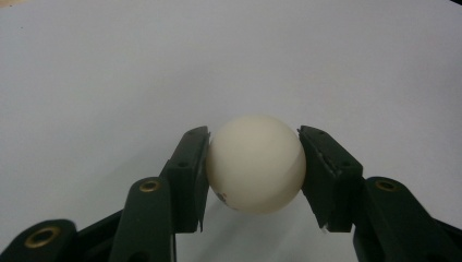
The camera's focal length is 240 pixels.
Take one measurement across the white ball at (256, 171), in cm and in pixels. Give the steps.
Actual size ≈ 3.4 cm
Edge pixels: (256, 115), (256, 213)
Size in the image = 213 − 115 = 98 px
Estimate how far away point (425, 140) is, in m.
0.175
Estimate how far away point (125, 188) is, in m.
0.136
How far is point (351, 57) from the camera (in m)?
0.219
